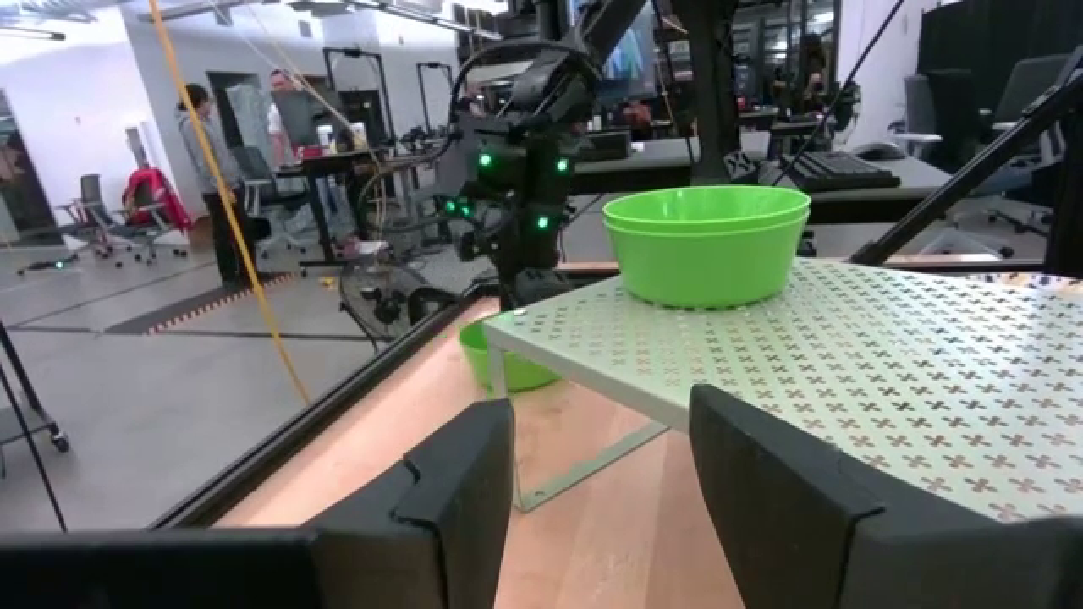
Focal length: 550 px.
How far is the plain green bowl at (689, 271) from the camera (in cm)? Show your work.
Real span ≈ 9.4 cm
Opposite edges: (620, 268), (793, 259)
Span in the image = sqrt((793 - 620)^2 + (268 - 259)^2) = 173 px
Depth = focal length * real span / span in the image = 550 * 9.4 / 173 = 29.9 cm
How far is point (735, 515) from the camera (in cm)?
8.5
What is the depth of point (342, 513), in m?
0.06
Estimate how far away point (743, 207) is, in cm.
36.6
